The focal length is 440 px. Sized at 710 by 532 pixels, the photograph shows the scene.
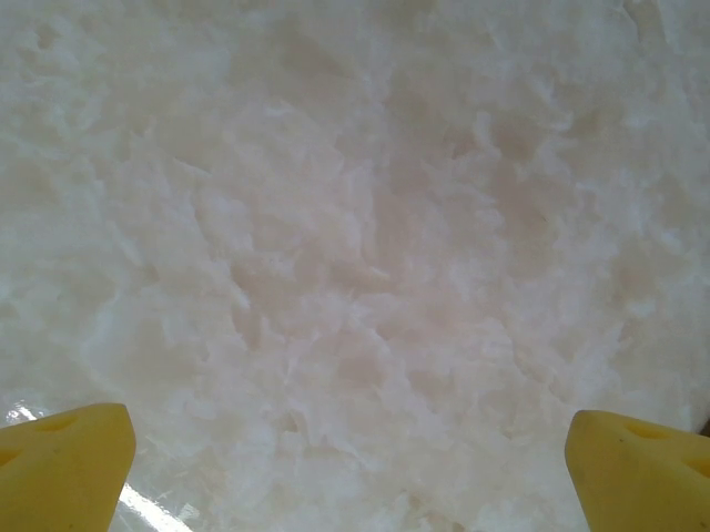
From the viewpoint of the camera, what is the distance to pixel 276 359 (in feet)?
0.869

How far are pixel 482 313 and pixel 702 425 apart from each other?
197 millimetres

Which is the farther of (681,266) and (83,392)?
(681,266)

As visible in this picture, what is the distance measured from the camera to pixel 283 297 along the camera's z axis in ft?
0.875

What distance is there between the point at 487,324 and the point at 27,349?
276mm

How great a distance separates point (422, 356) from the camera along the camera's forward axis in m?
0.282

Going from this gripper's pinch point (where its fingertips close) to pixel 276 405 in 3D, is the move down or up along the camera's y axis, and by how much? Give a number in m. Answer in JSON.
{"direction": "down", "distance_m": 0.048}

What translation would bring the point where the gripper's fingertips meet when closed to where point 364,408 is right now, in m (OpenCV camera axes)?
(0.010, 0.053, 0.181)

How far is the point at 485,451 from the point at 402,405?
2.64 inches

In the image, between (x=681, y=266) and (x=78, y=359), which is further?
(x=681, y=266)

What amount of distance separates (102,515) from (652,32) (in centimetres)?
42.9

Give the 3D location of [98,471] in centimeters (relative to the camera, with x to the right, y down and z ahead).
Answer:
(-4.8, 3.9, 8.3)

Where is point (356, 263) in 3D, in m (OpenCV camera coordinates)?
(0.006, -0.004, 0.276)

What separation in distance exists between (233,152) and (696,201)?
339mm

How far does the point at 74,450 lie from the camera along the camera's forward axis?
77mm

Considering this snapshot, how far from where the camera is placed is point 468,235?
0.291 m

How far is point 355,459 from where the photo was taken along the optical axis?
0.893 ft

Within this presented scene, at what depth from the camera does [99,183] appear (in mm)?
248

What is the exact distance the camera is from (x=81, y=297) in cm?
24.5

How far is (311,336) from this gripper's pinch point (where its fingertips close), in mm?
177

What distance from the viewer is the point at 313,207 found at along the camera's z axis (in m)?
0.272

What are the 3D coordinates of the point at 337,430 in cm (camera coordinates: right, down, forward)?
(-0.6, 10.0, 27.1)

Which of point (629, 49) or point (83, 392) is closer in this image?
point (83, 392)

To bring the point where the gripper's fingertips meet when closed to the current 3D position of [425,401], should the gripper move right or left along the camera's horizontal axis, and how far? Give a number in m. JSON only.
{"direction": "right", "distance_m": 0.049}

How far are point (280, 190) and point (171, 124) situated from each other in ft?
0.243
